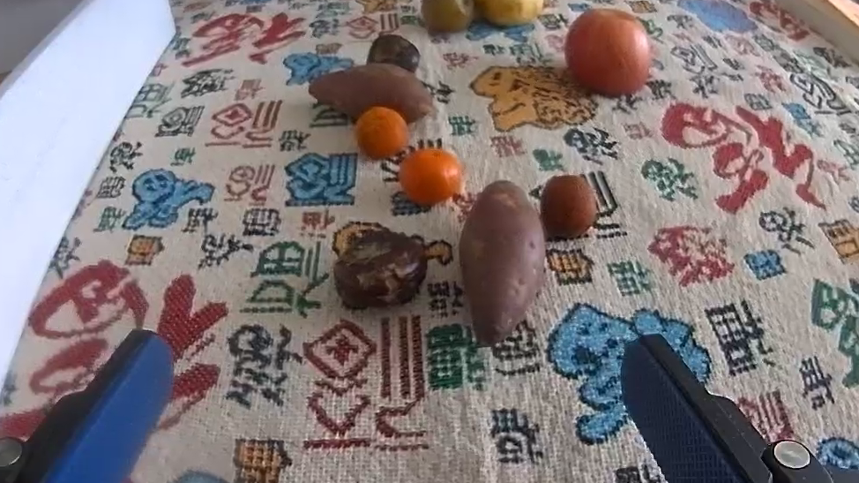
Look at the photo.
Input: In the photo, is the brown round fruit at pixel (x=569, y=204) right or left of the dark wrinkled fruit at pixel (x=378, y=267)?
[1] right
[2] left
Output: 1
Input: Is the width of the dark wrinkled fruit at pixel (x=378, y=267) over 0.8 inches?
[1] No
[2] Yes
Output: 2
